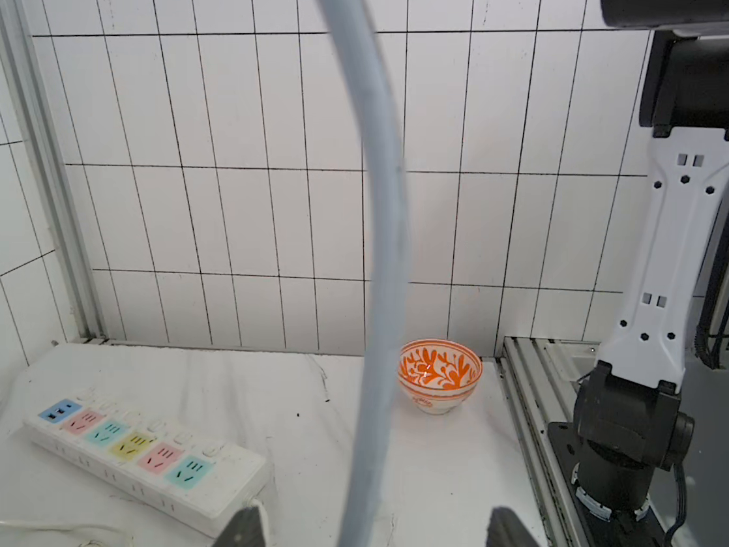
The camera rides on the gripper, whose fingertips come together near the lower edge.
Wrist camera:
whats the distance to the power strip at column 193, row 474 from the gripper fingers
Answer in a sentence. The power strip at column 193, row 474 is located 398 mm from the end effector's fingertips.
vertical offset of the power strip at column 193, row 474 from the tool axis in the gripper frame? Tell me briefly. Go 267 mm down.
